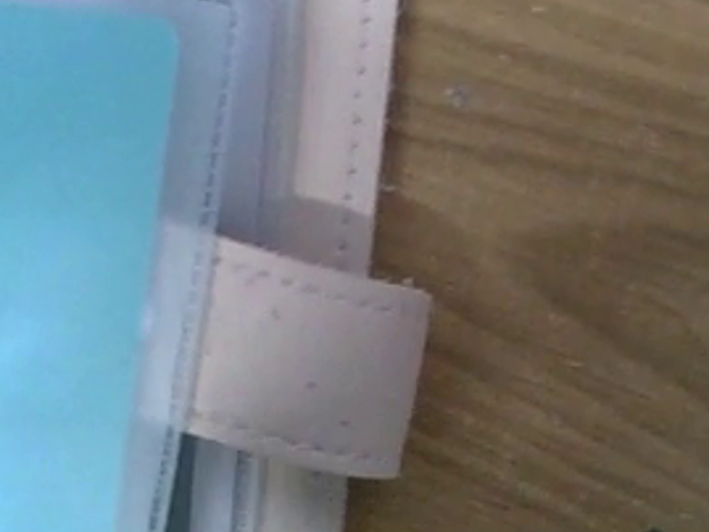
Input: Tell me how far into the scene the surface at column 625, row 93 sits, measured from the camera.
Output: 12.2 centimetres
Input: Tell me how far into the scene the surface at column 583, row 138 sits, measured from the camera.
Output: 12.2 centimetres
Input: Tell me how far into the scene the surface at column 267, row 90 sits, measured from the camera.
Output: 12.1 centimetres
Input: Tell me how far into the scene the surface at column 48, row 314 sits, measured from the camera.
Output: 11.9 centimetres
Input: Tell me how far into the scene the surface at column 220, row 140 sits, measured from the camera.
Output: 11.5 centimetres
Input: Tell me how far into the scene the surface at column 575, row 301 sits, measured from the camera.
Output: 12.4 centimetres
